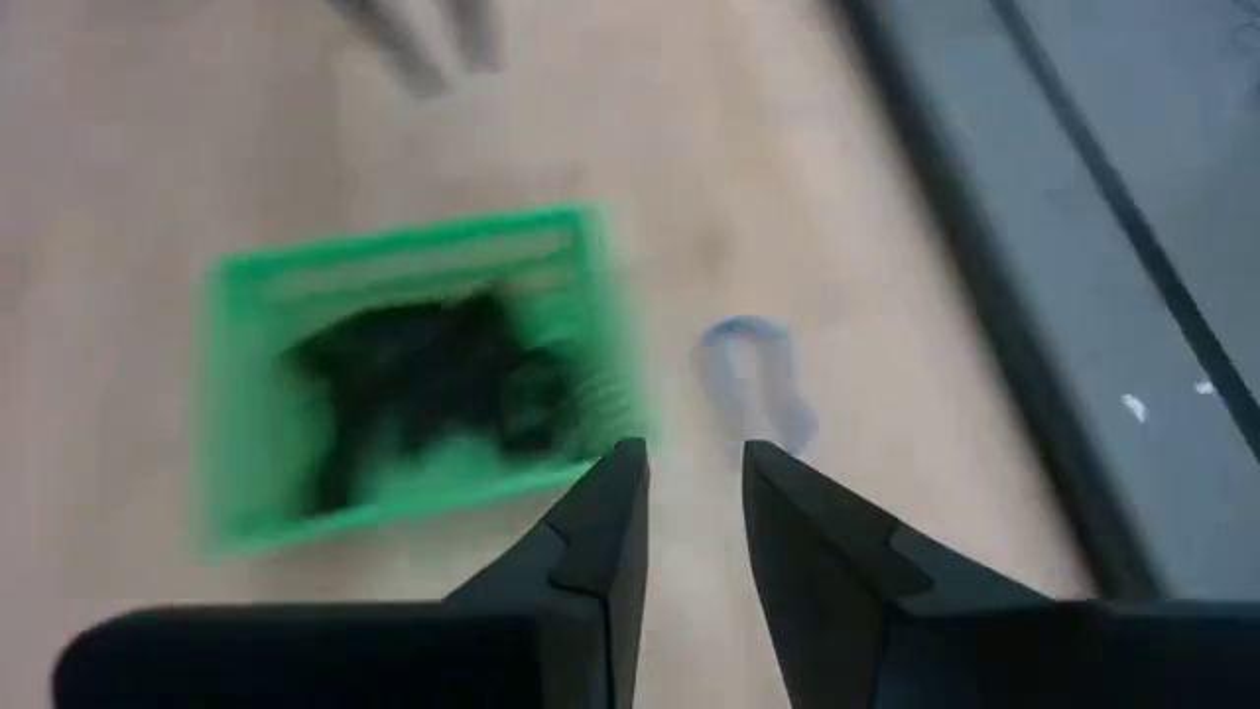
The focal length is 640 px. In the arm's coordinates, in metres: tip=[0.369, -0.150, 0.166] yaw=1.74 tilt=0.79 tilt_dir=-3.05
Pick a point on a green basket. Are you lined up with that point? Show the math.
Green basket: pixel (286, 292)
Going straight down, the gripper lands at: (626, 575)
Gap right in the picture ≈ -0.145 m
Gap up in the picture ≈ 0.106 m
Picture right, in the arm's axes = (cos(yaw), sin(yaw)) = (cos(1.74), sin(1.74)) = (-0.168, 0.986)
Picture up, in the arm's axes = (-sin(yaw), cos(yaw)) = (-0.986, -0.168)
Move = gap right · picture right + gap up · picture up = -0.145 · (-0.168, 0.986) + 0.106 · (-0.986, -0.168) = (-0.080, -0.161) m
Goal = tip + move = (0.369, -0.150) + (-0.080, -0.161) = (0.289, -0.311) m
Length of the move = √((-0.080)² + (-0.161)²) = 0.180 m
Lined up (within 0.02 m)? 0.180 ≥ 0.02, so no
